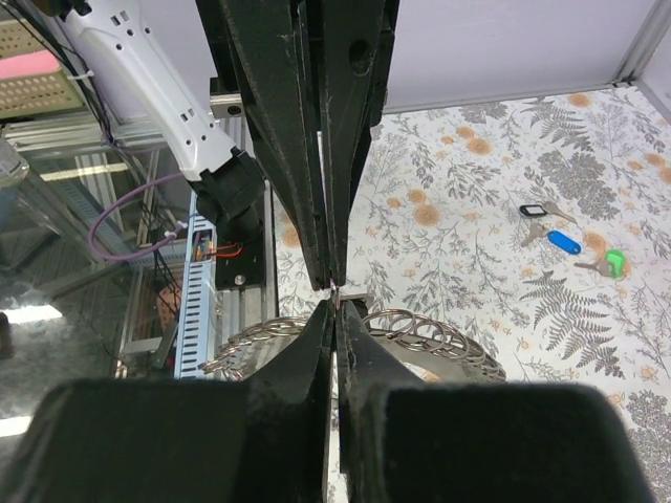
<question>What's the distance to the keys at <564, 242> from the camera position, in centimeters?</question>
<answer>~58.4 cm</answer>
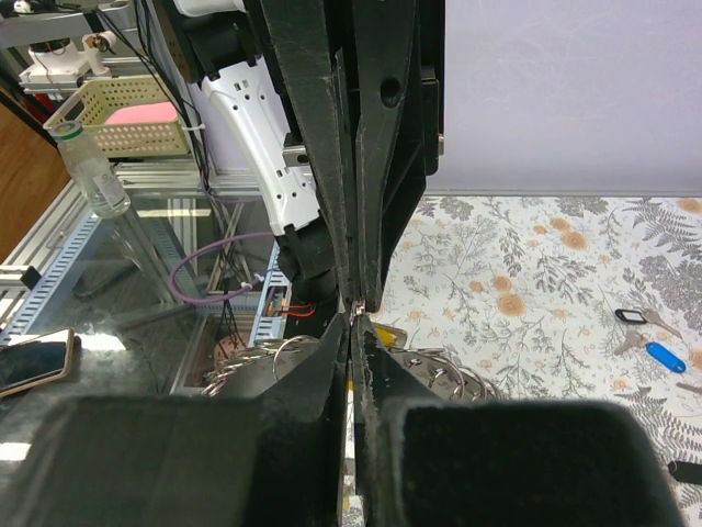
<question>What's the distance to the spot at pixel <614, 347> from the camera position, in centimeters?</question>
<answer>~56.0 cm</answer>
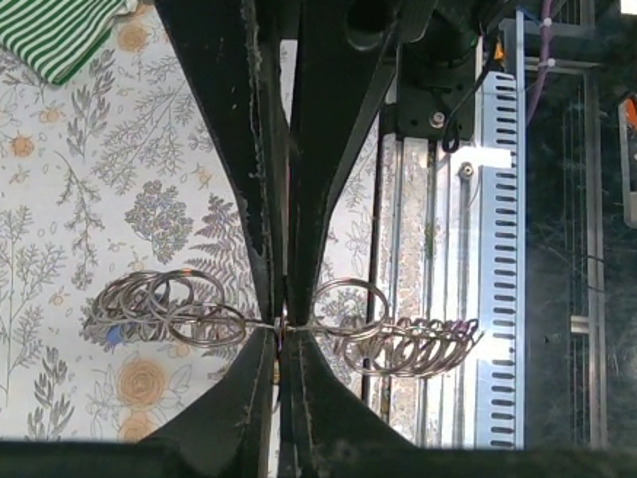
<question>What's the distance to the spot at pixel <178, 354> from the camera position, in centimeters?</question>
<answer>~45.9 cm</answer>
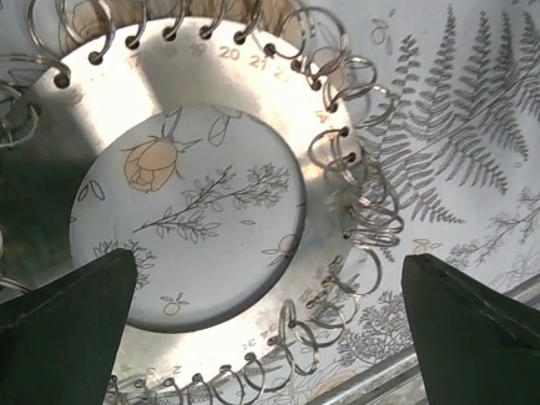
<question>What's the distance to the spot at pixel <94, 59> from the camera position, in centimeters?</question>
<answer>~14.1 cm</answer>
